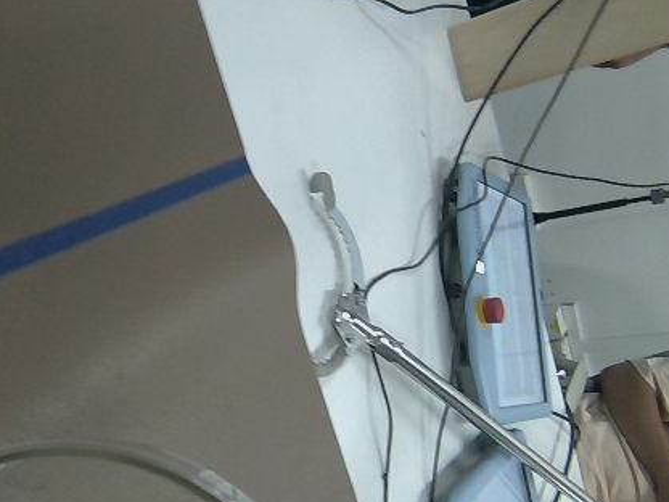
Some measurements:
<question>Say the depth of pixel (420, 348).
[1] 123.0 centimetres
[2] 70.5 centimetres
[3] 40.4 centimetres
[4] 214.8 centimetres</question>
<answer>2</answer>
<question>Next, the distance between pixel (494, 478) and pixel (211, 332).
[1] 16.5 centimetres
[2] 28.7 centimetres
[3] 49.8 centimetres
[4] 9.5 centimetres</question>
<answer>3</answer>
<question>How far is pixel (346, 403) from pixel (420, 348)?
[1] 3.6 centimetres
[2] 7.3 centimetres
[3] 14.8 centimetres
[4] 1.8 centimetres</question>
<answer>3</answer>
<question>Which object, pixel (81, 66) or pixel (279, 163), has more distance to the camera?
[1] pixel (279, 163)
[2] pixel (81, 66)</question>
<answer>1</answer>
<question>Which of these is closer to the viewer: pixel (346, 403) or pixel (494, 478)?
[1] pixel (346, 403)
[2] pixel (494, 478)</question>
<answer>1</answer>
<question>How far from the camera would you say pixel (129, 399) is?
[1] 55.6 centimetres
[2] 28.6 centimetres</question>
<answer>2</answer>
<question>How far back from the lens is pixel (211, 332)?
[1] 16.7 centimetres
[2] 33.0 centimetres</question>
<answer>2</answer>
